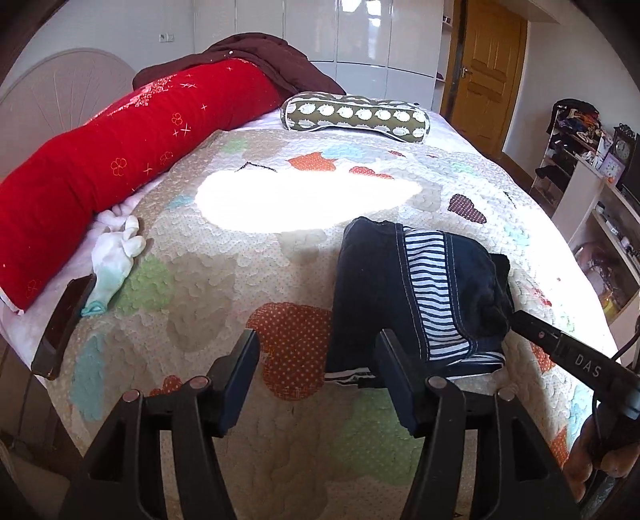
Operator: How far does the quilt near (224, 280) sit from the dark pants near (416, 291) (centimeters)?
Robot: Approximately 19.1 cm
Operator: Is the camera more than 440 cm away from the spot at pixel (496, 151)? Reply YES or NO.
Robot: NO
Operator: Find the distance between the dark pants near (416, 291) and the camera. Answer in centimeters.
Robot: Approximately 18.5 cm
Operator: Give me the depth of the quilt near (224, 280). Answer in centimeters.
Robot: Approximately 25.1 cm
